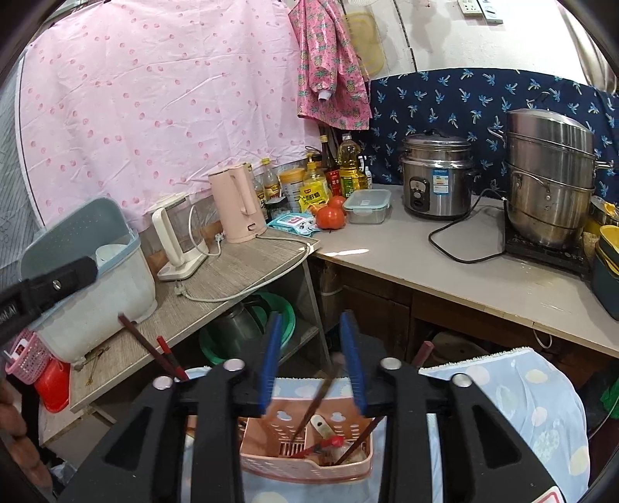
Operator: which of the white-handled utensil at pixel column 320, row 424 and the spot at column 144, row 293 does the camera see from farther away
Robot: the spot at column 144, row 293
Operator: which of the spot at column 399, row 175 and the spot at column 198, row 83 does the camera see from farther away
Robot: the spot at column 399, row 175
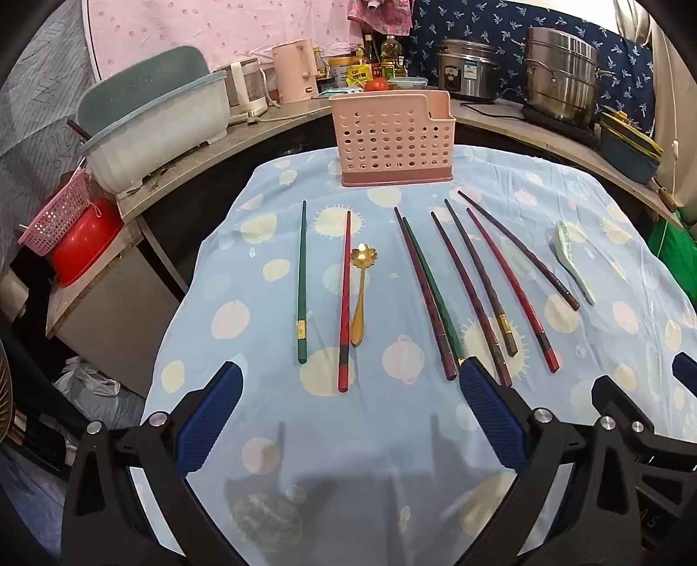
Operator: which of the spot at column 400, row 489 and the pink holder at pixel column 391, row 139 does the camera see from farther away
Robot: the pink holder at pixel column 391, row 139
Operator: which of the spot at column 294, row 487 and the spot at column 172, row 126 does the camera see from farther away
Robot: the spot at column 172, row 126
